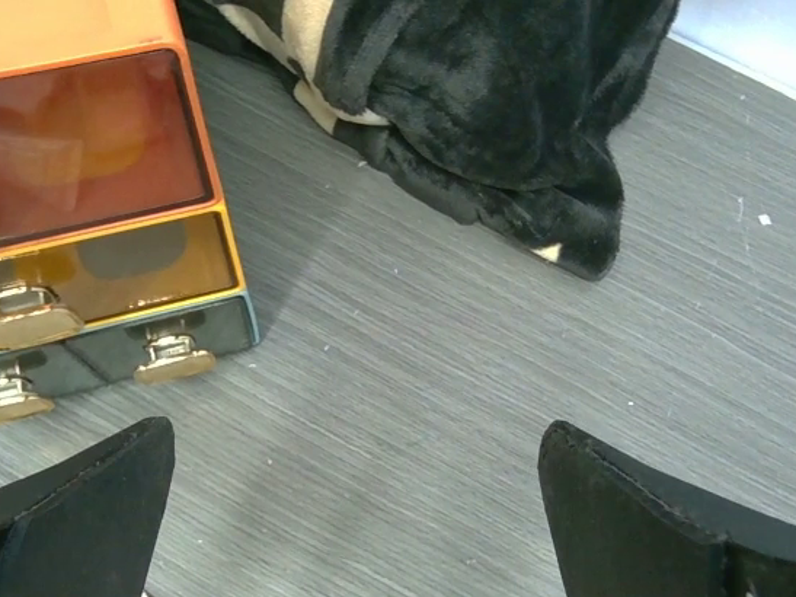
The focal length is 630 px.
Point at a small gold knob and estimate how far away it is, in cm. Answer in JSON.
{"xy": [29, 321], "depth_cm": 22.7}
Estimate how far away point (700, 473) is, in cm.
34.6
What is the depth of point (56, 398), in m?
0.34
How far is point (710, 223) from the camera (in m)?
0.40
